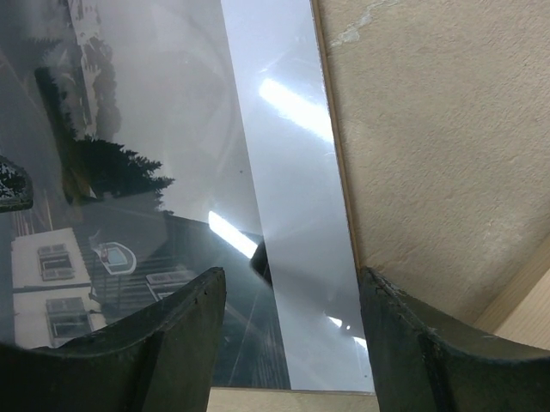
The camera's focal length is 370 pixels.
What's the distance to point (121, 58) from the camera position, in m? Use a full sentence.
The estimated depth of point (121, 58) from the camera is 0.181 m.
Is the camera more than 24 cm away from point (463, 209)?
No
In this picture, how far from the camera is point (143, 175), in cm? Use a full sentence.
The z-distance from the camera to point (143, 175) is 18.5 cm.
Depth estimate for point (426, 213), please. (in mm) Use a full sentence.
The estimated depth of point (426, 213) from the camera is 140 mm.
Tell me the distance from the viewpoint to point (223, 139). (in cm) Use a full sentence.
From where the picture was taken, point (223, 139) is about 16.5 cm away.
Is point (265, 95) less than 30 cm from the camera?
Yes
